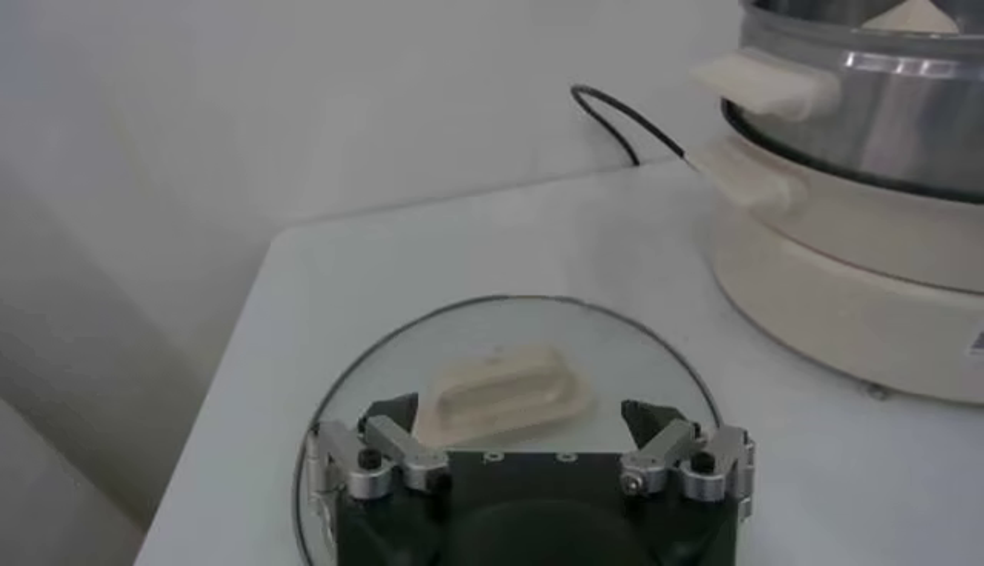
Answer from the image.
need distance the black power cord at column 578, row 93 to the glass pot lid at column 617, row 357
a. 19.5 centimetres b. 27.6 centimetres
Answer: b
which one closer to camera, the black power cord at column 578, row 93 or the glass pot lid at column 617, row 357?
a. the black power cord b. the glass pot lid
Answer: b
